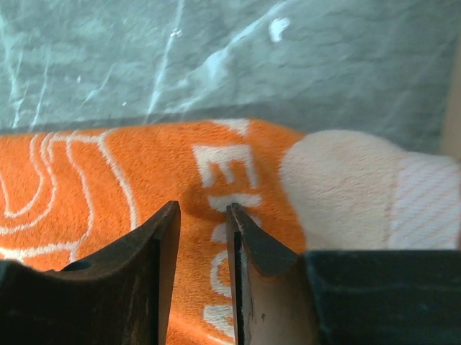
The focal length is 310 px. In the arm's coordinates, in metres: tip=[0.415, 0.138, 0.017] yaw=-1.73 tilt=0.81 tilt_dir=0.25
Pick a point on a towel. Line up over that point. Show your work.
Towel: pixel (26, 198)
Where the gripper would land: (203, 210)
Gap right in the picture ≈ -0.121 m
Gap up in the picture ≈ -0.004 m
Picture right, in the arm's axes = (cos(yaw), sin(yaw)) = (cos(-1.73), sin(-1.73)) = (-0.159, -0.987)
Picture up, in the arm's axes = (-sin(yaw), cos(yaw)) = (0.987, -0.159)
Move = gap right × picture right + gap up × picture up = -0.121 × (-0.159, -0.987) + (-0.004) × (0.987, -0.159) = (0.015, 0.120) m
New position = tip + move = (0.415, 0.138) + (0.015, 0.120) = (0.430, 0.258) m
Length of the move = √(0.015² + 0.120²) = 0.121 m
Lined up already (within 0.02 m)? 0.121 ≥ 0.02, so no
